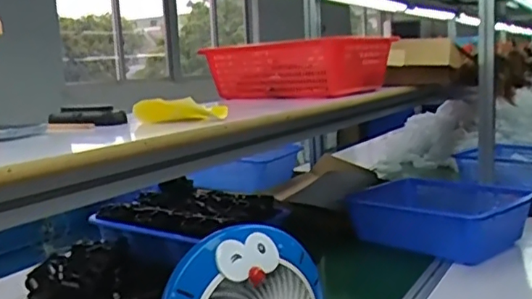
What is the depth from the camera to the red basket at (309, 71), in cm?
129.0
